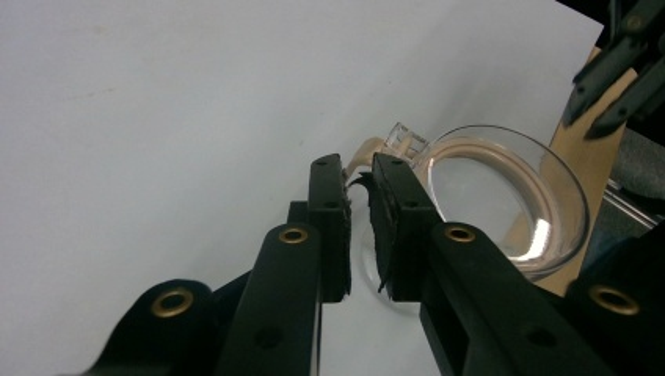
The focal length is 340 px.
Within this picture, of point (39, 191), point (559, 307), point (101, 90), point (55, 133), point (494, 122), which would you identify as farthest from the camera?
point (494, 122)

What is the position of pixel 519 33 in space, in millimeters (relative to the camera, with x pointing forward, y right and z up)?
(399, 221, 183)

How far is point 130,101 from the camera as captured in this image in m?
0.261

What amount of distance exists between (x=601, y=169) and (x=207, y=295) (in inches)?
14.73

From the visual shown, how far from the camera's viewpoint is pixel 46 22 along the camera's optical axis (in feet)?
0.921

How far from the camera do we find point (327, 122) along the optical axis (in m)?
0.286

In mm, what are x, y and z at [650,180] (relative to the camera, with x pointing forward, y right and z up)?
(1600, 1502, 35)

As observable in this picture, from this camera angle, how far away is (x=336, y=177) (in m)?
0.100

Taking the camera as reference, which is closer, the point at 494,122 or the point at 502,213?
the point at 502,213

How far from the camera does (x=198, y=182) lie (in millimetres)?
240

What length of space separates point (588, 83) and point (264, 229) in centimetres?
20.4

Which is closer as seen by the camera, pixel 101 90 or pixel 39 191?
pixel 39 191

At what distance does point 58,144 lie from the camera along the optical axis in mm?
234

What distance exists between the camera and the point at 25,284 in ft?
0.629

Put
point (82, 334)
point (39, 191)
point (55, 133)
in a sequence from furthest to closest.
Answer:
point (55, 133) > point (39, 191) > point (82, 334)

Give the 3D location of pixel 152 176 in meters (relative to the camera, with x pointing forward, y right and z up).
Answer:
(0.236, -0.125, 0.008)

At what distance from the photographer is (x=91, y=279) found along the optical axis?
199 millimetres

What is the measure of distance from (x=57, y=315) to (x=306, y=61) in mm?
261

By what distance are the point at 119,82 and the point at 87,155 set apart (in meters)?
0.070

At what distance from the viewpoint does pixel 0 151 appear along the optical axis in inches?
8.83

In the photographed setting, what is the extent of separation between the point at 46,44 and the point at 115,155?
0.125m

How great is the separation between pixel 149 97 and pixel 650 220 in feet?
6.849

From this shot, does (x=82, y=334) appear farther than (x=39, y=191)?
No
